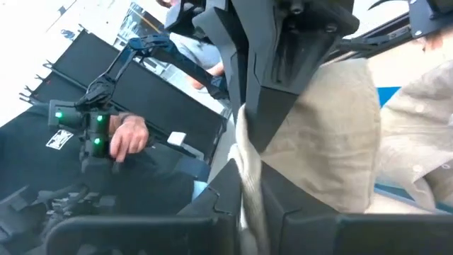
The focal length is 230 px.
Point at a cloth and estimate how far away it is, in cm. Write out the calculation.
Location: (415, 112)
Opposite edges: (415, 80), (415, 201)
Apparent span = 201 - 80 = 121 px
True span ≈ 16.6 cm
Depth = focal length · true span / apparent span = 230 · 16.6 / 121 = 31.6 cm
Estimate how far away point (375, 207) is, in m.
0.393
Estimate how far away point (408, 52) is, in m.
0.488
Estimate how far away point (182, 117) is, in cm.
250.8
